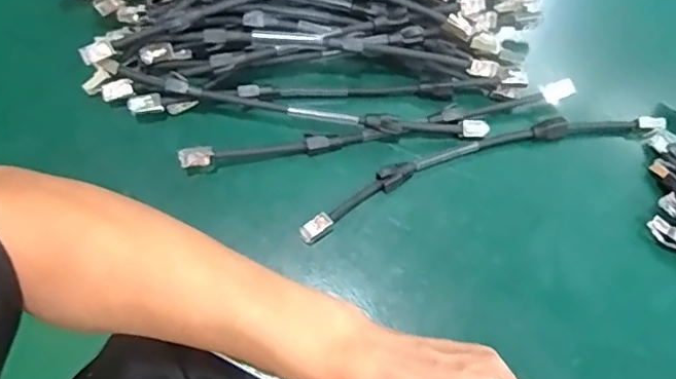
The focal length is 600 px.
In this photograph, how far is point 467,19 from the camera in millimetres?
465

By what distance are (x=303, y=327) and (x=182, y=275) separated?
76mm

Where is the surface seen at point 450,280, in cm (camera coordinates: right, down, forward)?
(8.1, 6.6, 43.1)

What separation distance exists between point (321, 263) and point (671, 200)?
257 mm

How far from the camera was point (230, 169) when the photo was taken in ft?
1.464

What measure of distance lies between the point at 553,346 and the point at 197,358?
0.361 meters

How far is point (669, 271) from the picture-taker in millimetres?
427

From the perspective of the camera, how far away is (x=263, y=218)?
43.8cm

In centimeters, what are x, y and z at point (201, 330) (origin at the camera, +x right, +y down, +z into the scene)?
(-8.0, 8.2, 35.2)

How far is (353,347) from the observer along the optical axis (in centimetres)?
34.1

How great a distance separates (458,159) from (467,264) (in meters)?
0.080

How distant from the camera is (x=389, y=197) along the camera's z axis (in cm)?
44.4

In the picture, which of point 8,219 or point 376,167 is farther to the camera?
point 376,167

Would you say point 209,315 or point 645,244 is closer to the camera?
point 209,315

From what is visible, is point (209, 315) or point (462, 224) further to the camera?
point (462, 224)

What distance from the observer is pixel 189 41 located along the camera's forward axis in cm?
44.4

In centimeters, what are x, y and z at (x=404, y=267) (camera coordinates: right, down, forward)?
(4.8, 5.7, 43.4)

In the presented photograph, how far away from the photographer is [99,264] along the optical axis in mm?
349

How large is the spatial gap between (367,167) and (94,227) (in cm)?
19.2

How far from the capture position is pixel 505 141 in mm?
462

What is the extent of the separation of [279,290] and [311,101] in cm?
16.9
